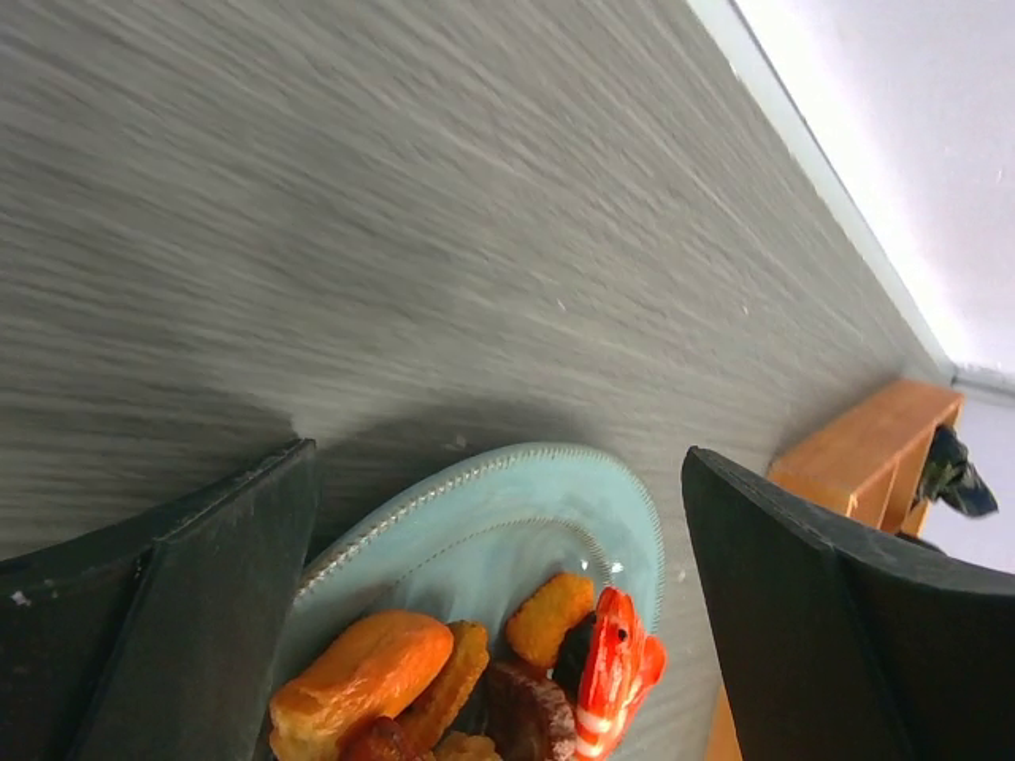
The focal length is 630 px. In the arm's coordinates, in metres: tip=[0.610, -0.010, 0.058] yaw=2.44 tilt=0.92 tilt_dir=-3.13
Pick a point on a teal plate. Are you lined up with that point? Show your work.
Teal plate: pixel (467, 543)
Going straight down, the gripper lands at: (423, 419)
Offset right in the picture: about 0.004 m
Offset up in the picture: about -0.036 m
Picture right, in the arm's axes = (cos(yaw), sin(yaw)) = (cos(2.44), sin(2.44)) = (-0.764, 0.645)
Picture up, in the arm's axes = (-sin(yaw), cos(yaw)) = (-0.645, -0.764)
Move = offset right * picture right + offset up * picture up = 0.004 * (-0.764, 0.645) + (-0.036) * (-0.645, -0.764) = (0.020, 0.030) m
New position = tip + move = (0.610, -0.010) + (0.020, 0.030) = (0.630, 0.020) m
Length of the move = sqrt(0.020^2 + 0.030^2) = 0.036 m
Lined up (within 0.02 m)? 0.036 >= 0.02, so no
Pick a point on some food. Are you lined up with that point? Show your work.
Food: pixel (375, 669)
Going straight down, the gripper lands at: (423, 419)
Offset right in the picture: about -0.037 m
Offset up in the picture: about -0.041 m
Picture right, in the arm's axes = (cos(yaw), sin(yaw)) = (cos(2.44), sin(2.44)) = (-0.764, 0.645)
Picture up, in the arm's axes = (-sin(yaw), cos(yaw)) = (-0.645, -0.764)
Move = offset right * picture right + offset up * picture up = -0.037 * (-0.764, 0.645) + (-0.041) * (-0.645, -0.764) = (0.055, 0.007) m
New position = tip + move = (0.610, -0.010) + (0.055, 0.007) = (0.665, -0.003) m
Length of the move = sqrt(0.055^2 + 0.007^2) = 0.055 m
Lined up (within 0.02 m)? 0.055 >= 0.02, so no
